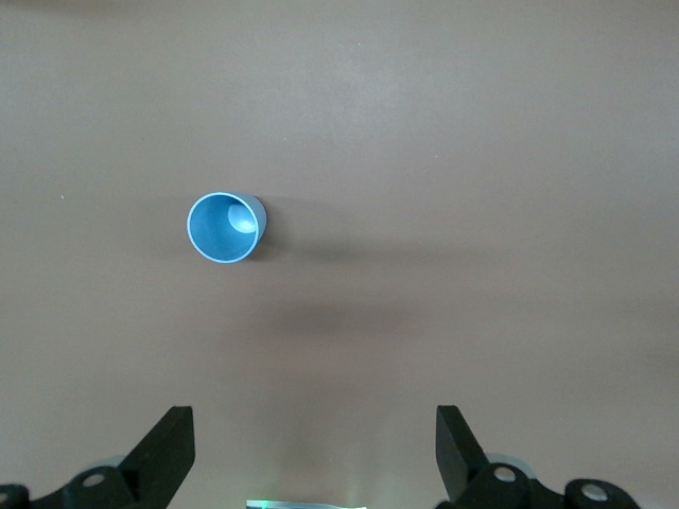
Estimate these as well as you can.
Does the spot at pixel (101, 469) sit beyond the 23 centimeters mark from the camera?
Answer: No
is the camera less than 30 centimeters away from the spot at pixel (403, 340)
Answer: No
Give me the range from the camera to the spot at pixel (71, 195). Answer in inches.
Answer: Somewhere near 21 inches.
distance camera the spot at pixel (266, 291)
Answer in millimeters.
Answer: About 573 millimeters from the camera.
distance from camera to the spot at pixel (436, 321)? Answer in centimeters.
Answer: 58 centimeters from the camera.
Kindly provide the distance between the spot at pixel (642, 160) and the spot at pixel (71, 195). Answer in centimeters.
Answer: 74 centimeters
